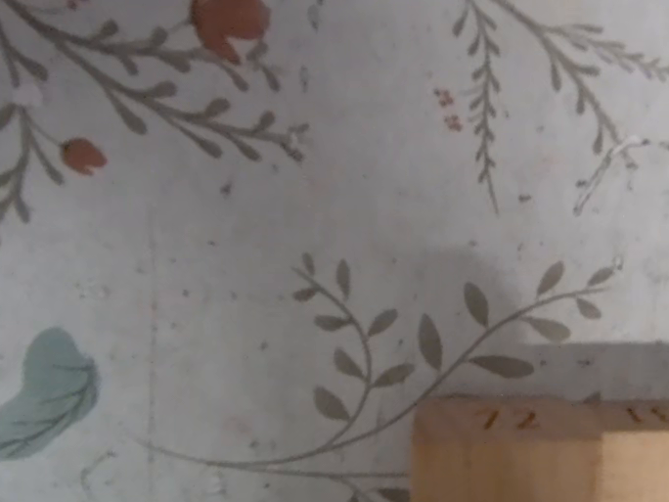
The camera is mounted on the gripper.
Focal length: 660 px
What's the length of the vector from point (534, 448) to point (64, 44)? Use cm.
~9.0 centimeters
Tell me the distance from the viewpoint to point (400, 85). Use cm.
~10.6 centimeters
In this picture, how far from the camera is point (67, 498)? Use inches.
~4.8 inches
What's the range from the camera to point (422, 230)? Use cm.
~10.7 centimeters
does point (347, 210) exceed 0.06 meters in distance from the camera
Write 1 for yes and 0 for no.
1
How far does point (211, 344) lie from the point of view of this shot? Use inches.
~4.6 inches
